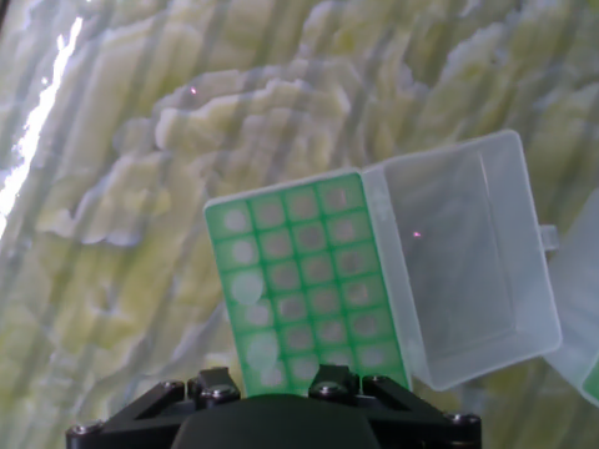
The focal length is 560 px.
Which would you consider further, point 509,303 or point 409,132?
point 409,132

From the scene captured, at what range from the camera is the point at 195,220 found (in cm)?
42.7

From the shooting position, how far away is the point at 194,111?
0.421 metres

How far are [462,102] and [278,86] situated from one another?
0.442 feet

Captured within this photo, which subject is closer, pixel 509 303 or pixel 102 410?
pixel 509 303

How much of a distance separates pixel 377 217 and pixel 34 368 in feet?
1.021

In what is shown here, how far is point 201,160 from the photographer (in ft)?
1.390

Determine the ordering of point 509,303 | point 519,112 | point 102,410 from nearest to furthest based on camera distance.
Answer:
point 509,303, point 519,112, point 102,410

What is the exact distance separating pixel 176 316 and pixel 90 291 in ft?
0.229

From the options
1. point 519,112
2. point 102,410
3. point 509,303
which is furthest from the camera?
point 102,410

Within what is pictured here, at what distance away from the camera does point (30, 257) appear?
43.4 cm

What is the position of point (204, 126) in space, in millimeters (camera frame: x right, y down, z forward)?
(-72, -74, 422)

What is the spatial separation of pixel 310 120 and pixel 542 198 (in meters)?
0.179

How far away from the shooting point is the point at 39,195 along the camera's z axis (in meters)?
0.430

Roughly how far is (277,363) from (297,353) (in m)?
0.012

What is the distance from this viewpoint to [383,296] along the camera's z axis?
29.0 cm

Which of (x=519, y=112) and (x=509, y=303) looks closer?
(x=509, y=303)

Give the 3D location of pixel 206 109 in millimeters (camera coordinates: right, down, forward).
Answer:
(-70, -87, 421)

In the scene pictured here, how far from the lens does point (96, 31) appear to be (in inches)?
16.51

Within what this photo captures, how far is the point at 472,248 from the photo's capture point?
42.1 cm

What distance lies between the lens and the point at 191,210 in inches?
16.80

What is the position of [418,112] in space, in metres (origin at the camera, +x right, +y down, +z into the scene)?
(0.087, -0.082, 0.416)

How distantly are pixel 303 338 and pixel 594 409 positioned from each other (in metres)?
0.267
